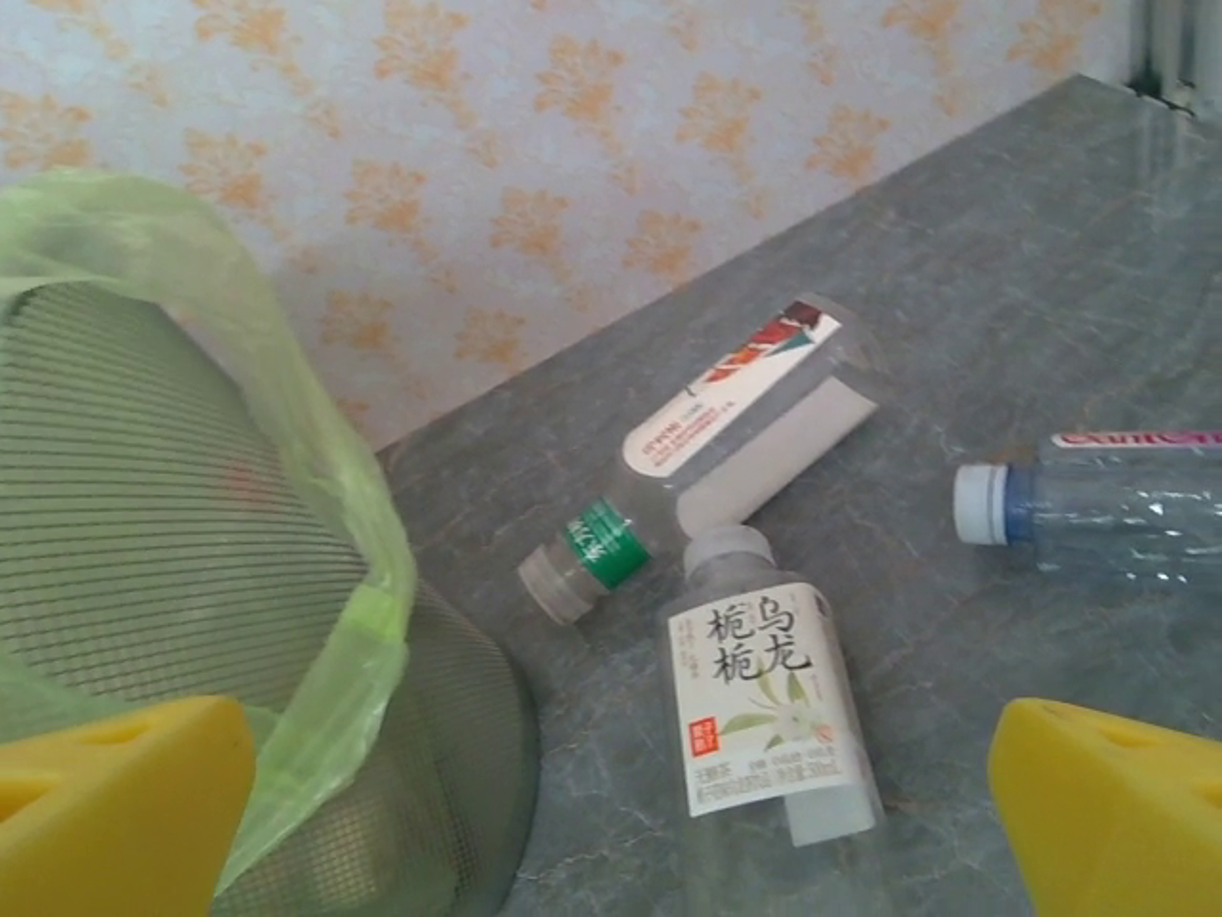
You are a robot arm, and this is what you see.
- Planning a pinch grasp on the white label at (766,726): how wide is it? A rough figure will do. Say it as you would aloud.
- fifty-nine millimetres
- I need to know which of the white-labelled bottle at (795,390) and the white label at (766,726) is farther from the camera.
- the white-labelled bottle
